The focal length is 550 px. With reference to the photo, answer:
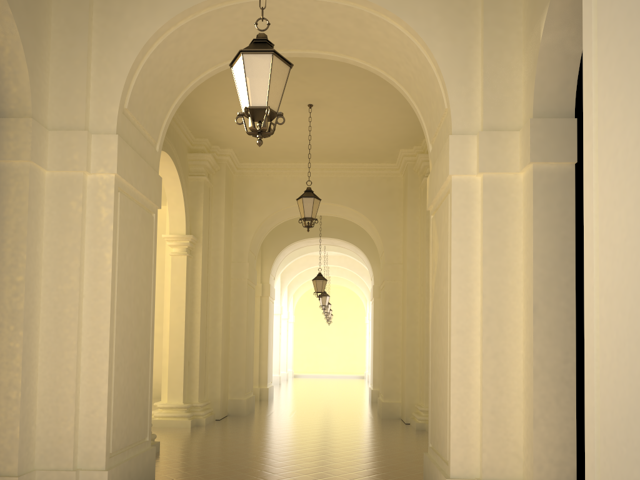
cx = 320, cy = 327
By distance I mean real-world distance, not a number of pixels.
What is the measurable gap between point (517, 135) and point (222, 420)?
32.0 feet

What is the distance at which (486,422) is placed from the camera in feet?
18.2

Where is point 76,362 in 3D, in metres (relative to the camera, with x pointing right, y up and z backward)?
(-2.54, -0.36, -5.72)

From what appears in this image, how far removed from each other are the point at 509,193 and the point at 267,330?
13787 mm

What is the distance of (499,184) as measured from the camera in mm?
5644

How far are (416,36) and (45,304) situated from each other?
4.88 m

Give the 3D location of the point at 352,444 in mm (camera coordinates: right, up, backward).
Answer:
(607, -2159, -10122)

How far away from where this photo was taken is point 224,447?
31.4 ft

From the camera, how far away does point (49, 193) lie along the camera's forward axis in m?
5.81

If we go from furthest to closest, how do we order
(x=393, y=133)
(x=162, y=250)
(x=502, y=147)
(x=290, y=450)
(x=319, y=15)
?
(x=162, y=250) → (x=393, y=133) → (x=290, y=450) → (x=319, y=15) → (x=502, y=147)

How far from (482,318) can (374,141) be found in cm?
828

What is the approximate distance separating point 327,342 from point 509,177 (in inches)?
1393

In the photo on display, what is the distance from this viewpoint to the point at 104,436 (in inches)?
227

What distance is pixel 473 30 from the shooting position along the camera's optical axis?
582 centimetres

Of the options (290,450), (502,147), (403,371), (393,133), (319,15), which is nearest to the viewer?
(502,147)

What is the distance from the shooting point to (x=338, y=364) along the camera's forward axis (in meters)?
40.8

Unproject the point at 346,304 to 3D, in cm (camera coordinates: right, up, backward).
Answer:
(199, 169, -4098)

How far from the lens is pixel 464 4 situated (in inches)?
230

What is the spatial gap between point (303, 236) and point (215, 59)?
11.9 m

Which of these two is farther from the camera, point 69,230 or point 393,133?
point 393,133

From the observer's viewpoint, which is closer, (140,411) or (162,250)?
(140,411)

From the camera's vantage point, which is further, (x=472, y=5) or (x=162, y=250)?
(x=162, y=250)

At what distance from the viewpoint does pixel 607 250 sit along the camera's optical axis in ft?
7.79
